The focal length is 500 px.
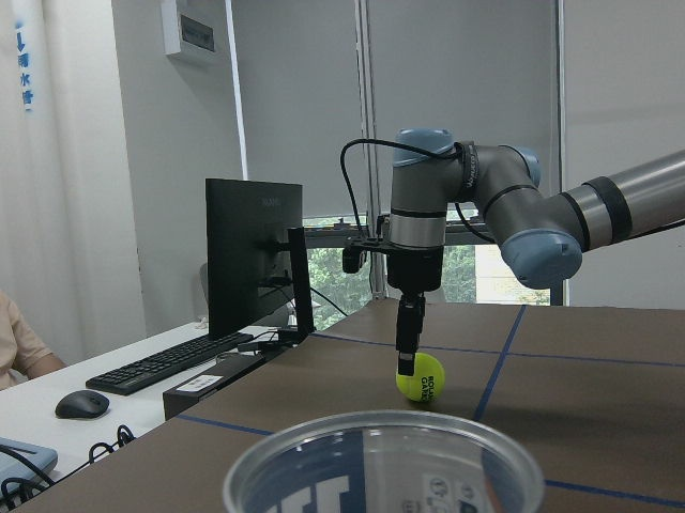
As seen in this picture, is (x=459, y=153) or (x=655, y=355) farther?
(x=655, y=355)

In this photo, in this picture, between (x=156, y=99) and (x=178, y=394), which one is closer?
(x=178, y=394)

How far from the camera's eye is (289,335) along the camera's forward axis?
4.510 feet

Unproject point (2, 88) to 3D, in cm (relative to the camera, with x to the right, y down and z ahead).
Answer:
(-148.1, -74.5, 215.1)

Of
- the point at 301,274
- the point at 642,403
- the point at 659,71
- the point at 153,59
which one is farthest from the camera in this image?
the point at 153,59

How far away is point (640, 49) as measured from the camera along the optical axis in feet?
6.833

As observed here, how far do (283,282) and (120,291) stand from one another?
1338 mm

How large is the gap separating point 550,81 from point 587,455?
211.3cm

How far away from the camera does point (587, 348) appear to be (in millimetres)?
893

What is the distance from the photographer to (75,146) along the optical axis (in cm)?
221.8

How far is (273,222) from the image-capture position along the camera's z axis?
1203mm

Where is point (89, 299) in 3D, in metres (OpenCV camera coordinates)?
(-1.181, 0.192, 2.315)

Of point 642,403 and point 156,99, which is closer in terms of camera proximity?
point 642,403

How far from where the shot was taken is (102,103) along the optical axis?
7.034 ft

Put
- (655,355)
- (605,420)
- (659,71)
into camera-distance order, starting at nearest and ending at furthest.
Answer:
(605,420) < (655,355) < (659,71)

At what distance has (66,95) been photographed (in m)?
2.192

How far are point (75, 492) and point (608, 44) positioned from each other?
243.7cm

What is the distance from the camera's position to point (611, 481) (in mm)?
492

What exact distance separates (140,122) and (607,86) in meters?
2.054

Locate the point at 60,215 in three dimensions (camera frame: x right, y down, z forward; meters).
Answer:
(-1.284, -0.197, 2.258)

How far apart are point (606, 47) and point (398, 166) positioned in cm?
201.3

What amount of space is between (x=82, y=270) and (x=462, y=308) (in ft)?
6.038

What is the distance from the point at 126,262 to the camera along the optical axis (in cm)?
221.7
